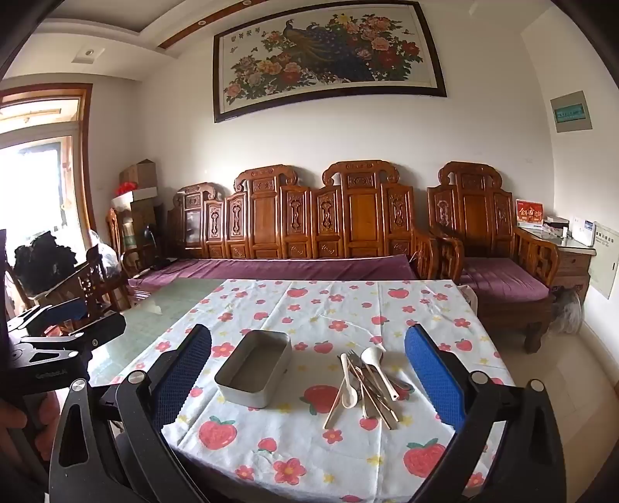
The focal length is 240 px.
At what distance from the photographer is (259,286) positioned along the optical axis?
1001mm

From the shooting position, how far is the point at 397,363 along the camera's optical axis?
1.642 feet

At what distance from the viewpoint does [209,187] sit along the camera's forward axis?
181.9 centimetres

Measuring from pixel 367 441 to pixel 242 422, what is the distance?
0.241 metres

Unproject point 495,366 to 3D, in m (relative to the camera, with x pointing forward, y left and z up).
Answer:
(0.401, -0.452, -0.255)

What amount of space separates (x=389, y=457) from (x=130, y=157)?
122.65 inches

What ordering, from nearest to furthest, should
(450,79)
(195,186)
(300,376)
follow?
1. (300,376)
2. (450,79)
3. (195,186)

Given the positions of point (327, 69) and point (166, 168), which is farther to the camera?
point (166, 168)

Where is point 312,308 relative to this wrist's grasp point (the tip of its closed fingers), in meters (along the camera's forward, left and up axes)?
(0.664, -0.014, -0.124)

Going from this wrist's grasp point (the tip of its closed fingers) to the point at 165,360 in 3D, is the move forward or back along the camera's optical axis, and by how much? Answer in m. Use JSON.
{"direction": "back", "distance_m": 0.051}

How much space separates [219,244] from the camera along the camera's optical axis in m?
1.847

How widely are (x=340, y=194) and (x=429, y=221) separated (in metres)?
0.634

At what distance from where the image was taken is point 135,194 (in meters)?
1.656

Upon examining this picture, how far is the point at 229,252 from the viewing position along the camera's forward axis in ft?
5.989

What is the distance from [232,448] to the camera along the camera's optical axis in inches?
12.53

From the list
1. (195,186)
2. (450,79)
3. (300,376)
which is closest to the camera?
(300,376)

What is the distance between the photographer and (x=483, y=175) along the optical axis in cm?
124.9

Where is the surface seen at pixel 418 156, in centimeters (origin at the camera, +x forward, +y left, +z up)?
(139.6, -75.5, 71.6)

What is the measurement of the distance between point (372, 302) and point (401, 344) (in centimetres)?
23.7

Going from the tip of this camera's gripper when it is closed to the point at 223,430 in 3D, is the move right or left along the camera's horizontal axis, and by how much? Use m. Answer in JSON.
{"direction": "left", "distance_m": 0.165}

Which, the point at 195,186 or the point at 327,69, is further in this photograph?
the point at 195,186

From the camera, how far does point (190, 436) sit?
1.084 ft

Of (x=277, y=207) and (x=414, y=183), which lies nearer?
(x=414, y=183)

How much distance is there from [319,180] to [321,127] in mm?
397

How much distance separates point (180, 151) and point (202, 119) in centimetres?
37.2

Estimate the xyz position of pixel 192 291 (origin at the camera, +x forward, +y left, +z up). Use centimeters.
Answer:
(100.8, 53.8, -14.1)

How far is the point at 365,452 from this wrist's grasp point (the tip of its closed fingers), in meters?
0.349
